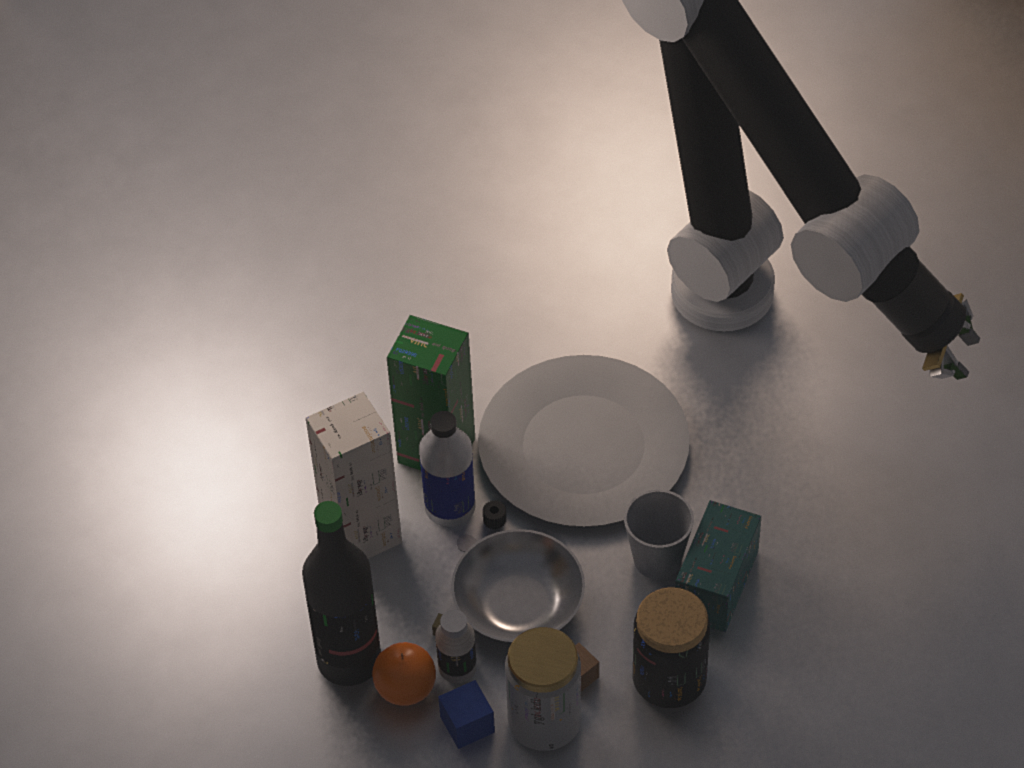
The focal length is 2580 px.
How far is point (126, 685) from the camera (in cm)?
299.4
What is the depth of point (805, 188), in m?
2.913
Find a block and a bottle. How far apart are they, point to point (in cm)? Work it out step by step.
Block: pixel (466, 714), depth ~ 290.6 cm
Bottle: pixel (340, 602), depth ~ 284.3 cm
Offset across the image ~ 19.0 cm
Depth offset = 290.6 - 284.3 = 6.3 cm
Straight-line distance = sqrt(offset across the image**2 + depth offset**2) = sqrt(19.0**2 + 6.3**2) = 20.0 cm
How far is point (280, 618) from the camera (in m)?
3.044
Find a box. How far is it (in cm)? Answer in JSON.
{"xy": [357, 471], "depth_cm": 294.6}
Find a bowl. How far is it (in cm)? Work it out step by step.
Location: (517, 584)
Opposite edges: (453, 600), (581, 567)
Size in pixels = sqrt((581 - 453)**2 + (600 - 567)**2) = 132 px
True size ~ 15.6 cm
Distance from the camera = focal length * true size / size in pixels = 2580 * 15.6 / 132 = 304.9 cm
